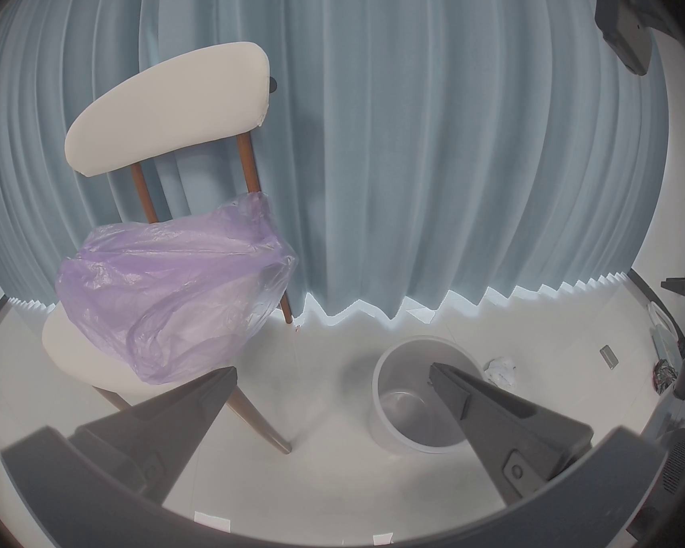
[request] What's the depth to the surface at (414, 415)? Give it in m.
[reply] Approximately 0.492 m
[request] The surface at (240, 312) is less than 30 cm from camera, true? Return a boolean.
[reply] True
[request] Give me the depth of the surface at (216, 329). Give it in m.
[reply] Approximately 0.173 m
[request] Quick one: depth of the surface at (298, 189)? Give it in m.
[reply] Approximately 0.515 m
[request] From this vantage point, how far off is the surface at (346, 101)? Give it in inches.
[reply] Approximately 14.1 in
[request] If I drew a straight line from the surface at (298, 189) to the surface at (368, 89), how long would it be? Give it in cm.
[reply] Approximately 30.1 cm
